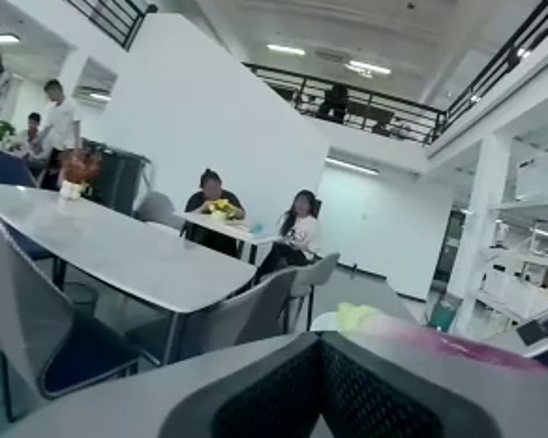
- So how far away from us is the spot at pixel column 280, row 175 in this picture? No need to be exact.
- 392 cm
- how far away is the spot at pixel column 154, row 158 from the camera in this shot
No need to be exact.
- 421 cm
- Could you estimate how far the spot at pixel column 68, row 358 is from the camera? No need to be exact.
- 72 cm
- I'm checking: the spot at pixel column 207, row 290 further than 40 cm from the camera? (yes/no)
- yes
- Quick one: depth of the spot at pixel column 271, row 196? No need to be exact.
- 392 cm
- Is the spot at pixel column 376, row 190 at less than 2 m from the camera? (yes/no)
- no
